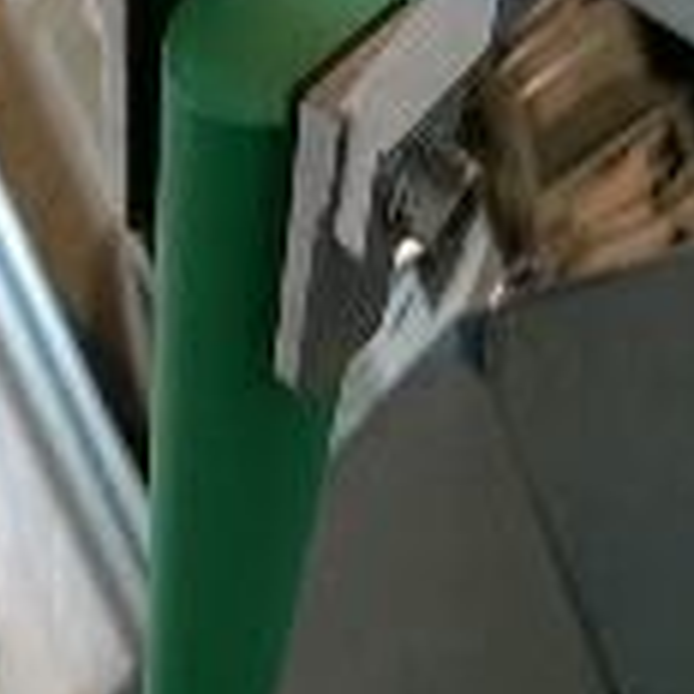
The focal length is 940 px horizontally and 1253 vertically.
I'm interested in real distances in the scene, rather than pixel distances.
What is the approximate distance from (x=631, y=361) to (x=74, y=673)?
384 millimetres

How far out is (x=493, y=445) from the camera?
2.197ft

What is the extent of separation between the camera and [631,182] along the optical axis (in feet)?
9.890

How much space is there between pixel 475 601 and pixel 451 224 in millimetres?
505

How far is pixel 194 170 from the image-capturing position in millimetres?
124

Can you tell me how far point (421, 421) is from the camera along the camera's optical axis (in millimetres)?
669

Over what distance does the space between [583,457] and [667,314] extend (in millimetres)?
82

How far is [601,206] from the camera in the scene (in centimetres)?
303.9

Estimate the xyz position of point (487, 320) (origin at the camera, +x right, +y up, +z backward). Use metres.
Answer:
(0.099, 0.013, -0.716)

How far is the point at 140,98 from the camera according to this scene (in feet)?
0.440

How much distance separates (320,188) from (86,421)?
50.9cm

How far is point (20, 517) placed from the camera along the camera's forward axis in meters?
0.584

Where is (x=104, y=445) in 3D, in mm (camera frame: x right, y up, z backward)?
(-159, -48, -599)

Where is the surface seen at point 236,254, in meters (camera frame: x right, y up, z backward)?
(-0.015, 0.009, -0.128)

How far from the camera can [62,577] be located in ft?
1.962

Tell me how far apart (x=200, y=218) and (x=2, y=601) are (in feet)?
1.672

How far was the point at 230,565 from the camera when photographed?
0.170 meters
